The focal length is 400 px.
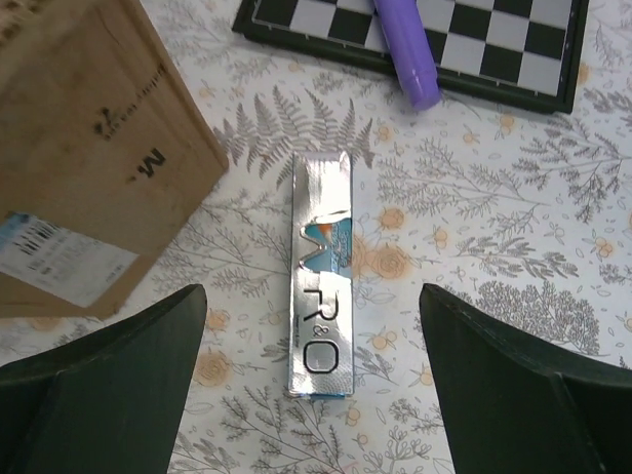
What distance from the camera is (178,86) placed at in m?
0.23

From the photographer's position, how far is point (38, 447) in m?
0.06

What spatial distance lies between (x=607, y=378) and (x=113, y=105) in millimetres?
210

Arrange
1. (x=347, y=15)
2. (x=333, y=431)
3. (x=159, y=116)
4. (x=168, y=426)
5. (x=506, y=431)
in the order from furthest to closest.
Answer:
(x=347, y=15), (x=333, y=431), (x=159, y=116), (x=168, y=426), (x=506, y=431)

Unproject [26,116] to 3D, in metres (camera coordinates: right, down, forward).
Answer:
(-0.111, -0.046, 0.153)

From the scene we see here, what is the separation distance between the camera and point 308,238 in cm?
30.8

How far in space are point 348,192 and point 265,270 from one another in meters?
0.10

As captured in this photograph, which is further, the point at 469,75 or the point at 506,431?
the point at 469,75

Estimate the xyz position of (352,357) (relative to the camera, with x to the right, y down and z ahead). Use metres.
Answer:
(0.026, 0.087, 0.289)

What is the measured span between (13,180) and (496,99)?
36.9 cm

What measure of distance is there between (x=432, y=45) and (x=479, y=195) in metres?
0.14

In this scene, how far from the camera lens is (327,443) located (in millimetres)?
313

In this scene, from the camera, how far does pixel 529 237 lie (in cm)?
35.1

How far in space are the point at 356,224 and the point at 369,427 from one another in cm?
16.6

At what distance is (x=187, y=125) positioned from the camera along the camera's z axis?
258 mm

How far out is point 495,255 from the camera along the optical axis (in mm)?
347

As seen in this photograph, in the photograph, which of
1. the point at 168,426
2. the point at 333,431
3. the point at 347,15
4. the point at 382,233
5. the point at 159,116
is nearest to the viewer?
the point at 168,426

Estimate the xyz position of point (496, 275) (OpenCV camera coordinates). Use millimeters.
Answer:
(154, 33, 343)

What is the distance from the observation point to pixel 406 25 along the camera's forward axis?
1.103ft

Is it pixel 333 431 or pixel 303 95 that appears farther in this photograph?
pixel 303 95

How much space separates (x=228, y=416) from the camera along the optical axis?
31.7 centimetres

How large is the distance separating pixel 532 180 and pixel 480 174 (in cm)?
4.8

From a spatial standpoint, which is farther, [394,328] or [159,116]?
[394,328]
